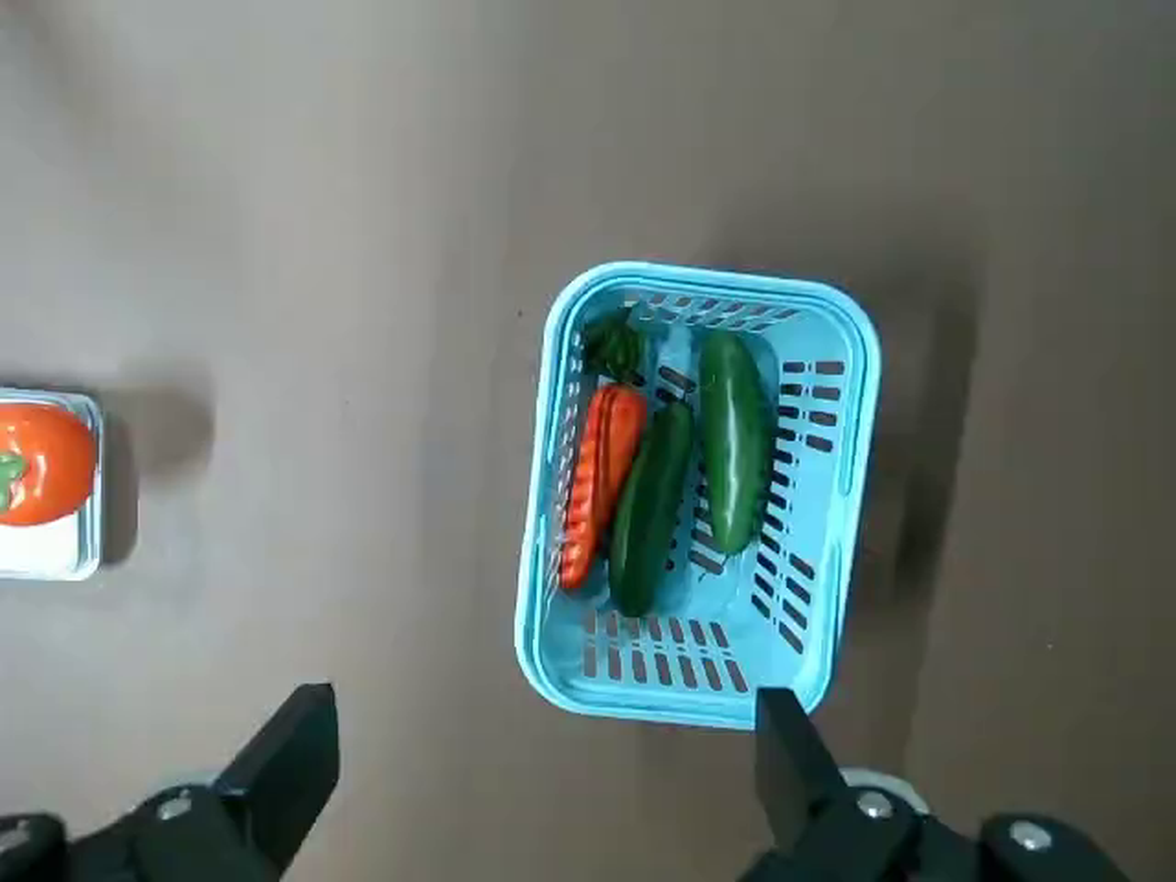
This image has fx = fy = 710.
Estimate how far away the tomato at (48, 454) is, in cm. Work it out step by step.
Actual size ≈ 8.0 cm
Edges: (48, 405), (48, 520)
Size in pixels = 520 - 405 = 115 px
Distance = focal length * actual size / size in pixels = 710 * 8.0 / 115 = 49.4 cm
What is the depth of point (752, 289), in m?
0.416
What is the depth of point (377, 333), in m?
0.561
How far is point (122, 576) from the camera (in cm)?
58.0
